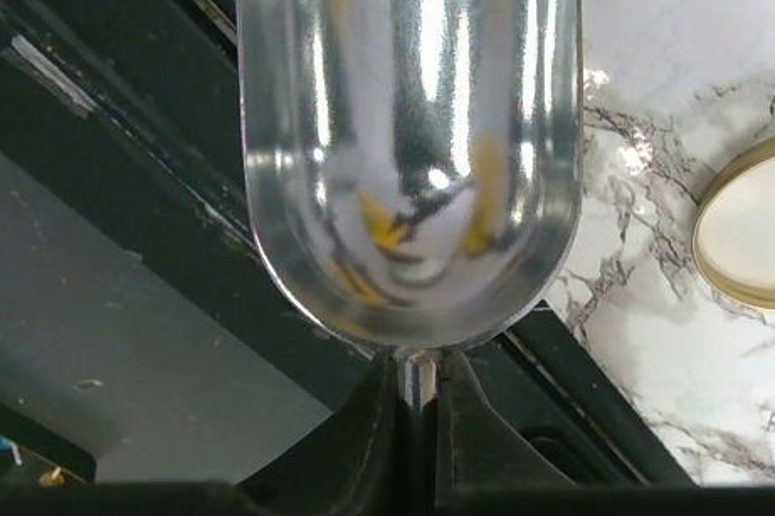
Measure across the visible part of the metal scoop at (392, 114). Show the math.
Actual span ≈ 5.7 cm
Opposite edges: (242, 114), (577, 114)
Span in the image = 577 − 242 = 335 px
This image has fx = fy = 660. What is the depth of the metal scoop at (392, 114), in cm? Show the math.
Depth = focal length × actual span ÷ span in the image = 660 × 5.7 ÷ 335 = 11.2 cm
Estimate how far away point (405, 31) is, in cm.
10.7
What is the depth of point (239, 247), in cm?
31.1
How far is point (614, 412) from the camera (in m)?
0.366
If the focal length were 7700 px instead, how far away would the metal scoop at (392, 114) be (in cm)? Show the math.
Depth = focal length × actual span ÷ span in the image = 7700 × 5.7 ÷ 335 = 131.0 cm
